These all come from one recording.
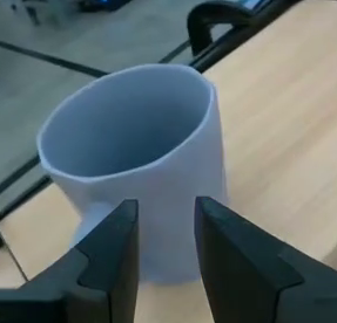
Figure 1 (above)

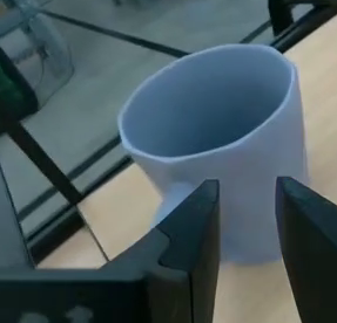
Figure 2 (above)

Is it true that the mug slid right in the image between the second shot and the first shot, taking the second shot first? no
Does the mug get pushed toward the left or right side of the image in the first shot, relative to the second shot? left
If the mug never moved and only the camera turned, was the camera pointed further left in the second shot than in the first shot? yes
